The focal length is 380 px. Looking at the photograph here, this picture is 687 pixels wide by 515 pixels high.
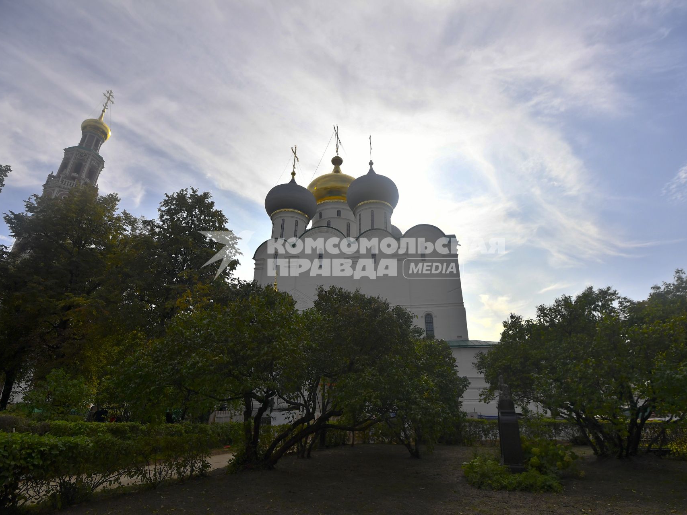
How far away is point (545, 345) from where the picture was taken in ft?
33.1

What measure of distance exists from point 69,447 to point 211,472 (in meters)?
3.70

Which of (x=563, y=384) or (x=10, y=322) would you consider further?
(x=10, y=322)

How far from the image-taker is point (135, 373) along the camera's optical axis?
7.26 m

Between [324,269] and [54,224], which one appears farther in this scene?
[324,269]

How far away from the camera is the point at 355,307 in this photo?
880 centimetres

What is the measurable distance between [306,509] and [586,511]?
434 cm

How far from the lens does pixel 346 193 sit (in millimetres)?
31406

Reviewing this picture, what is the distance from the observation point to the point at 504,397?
9.57 m

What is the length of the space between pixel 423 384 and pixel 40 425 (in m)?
8.89

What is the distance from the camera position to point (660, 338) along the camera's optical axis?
25.0ft

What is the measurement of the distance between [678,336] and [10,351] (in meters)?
19.9

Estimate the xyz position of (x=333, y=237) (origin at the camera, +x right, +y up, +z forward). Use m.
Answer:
(-0.72, 1.44, 28.22)

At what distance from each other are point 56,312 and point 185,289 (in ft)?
16.9

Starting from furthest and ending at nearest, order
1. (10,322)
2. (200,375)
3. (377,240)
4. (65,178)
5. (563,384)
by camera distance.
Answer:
(65,178) → (377,240) → (10,322) → (563,384) → (200,375)

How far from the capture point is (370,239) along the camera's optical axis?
88.9 ft

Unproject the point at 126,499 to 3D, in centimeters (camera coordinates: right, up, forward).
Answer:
(-362, -405, 645)

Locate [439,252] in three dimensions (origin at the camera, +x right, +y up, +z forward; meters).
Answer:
(6.83, 0.39, 26.87)

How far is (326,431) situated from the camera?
12.7 metres

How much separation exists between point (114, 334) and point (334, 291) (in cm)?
893

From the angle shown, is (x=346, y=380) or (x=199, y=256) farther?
(x=199, y=256)

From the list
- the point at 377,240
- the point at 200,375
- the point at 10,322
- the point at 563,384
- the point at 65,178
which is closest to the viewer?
the point at 200,375

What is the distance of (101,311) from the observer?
1351 cm
